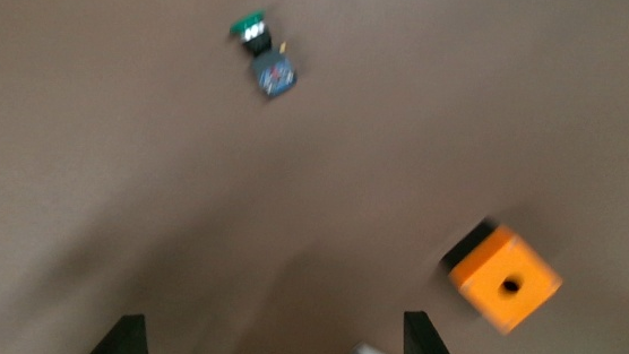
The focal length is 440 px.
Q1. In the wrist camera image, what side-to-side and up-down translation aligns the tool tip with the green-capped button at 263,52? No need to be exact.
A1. 27 mm to the left and 134 mm up.

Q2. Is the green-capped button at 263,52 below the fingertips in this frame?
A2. No.

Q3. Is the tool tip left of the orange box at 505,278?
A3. Yes.

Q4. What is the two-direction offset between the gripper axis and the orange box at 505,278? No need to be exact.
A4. 220 mm to the right and 94 mm down.

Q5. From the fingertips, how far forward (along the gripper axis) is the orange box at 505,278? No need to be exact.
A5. 274 mm.

